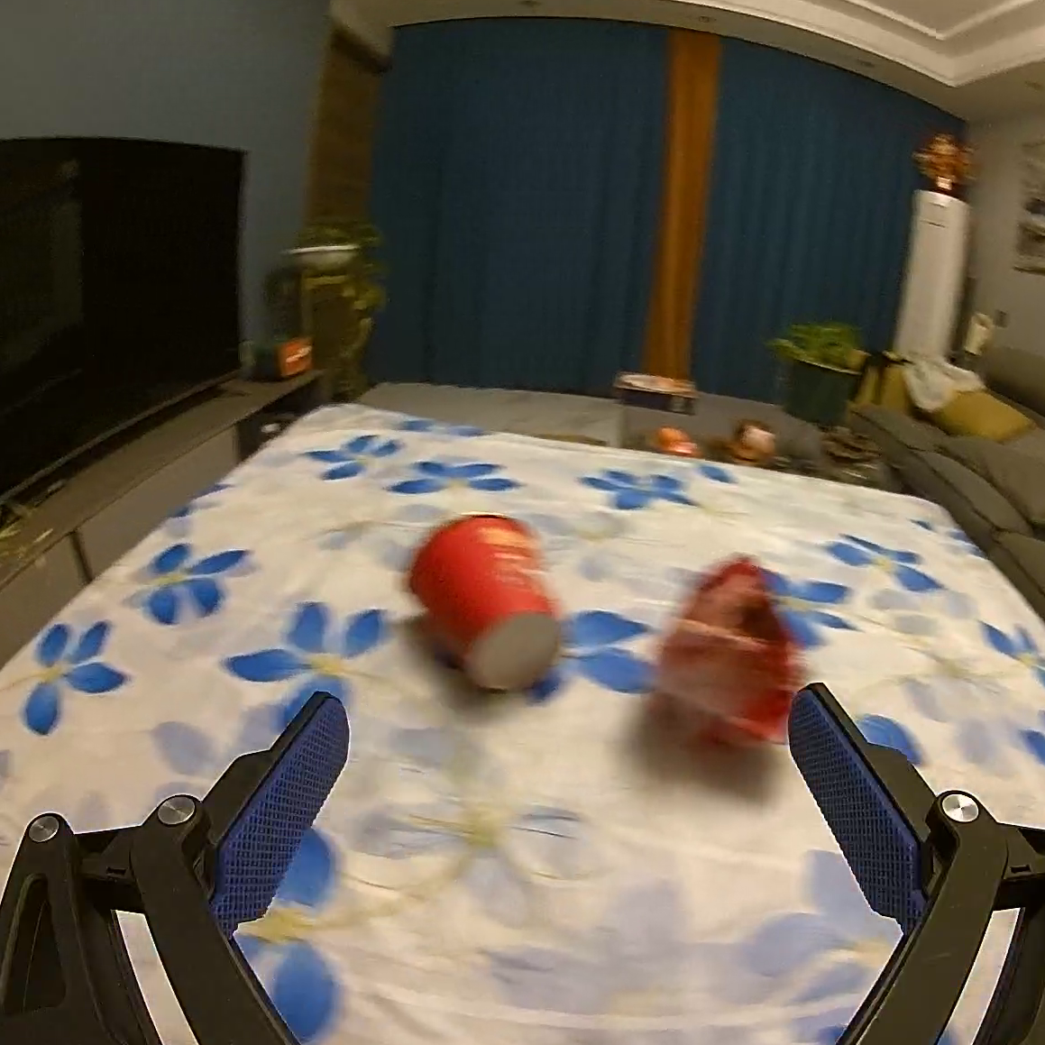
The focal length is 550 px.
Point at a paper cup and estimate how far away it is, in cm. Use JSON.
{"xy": [477, 582], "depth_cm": 26.6}
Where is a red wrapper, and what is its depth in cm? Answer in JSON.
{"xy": [728, 672], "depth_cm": 22.4}
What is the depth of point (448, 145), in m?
2.512
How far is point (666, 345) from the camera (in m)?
3.043
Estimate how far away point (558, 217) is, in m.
2.725
